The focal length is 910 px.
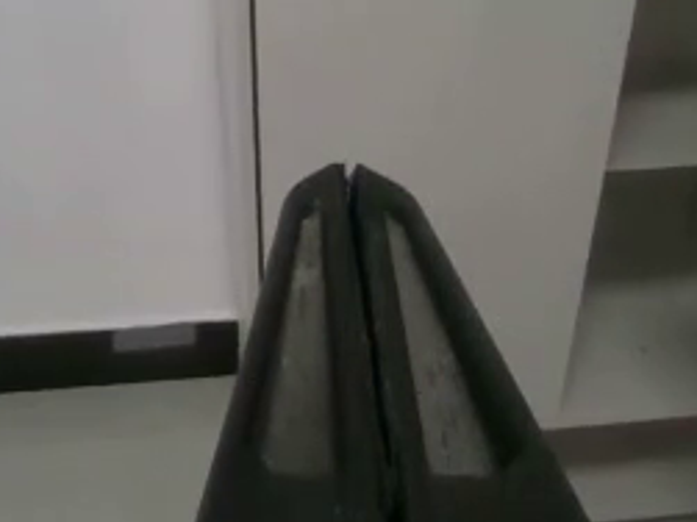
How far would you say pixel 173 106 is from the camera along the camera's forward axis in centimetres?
72.1

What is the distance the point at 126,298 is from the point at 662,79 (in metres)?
0.491

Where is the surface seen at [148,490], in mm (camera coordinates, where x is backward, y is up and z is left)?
(-748, -191, 169)

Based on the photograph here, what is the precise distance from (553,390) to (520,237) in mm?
139

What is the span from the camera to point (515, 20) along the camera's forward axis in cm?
49.9

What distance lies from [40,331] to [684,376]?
21.37 inches

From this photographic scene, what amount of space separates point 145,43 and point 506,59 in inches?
12.27

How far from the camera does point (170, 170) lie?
0.748 metres

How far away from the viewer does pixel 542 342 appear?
0.632 metres

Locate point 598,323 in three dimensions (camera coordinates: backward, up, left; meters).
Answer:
(-0.770, -0.051, -0.203)

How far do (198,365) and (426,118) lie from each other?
1.350 ft

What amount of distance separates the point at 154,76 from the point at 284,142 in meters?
0.245

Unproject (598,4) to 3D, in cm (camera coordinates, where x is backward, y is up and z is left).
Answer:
(-50.3, 14.1, -13.4)

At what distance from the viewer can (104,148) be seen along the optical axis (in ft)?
2.384

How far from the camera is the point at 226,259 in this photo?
0.800 meters

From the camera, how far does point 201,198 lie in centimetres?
76.6

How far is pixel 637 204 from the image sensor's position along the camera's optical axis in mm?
854

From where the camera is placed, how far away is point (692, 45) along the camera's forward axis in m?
0.783
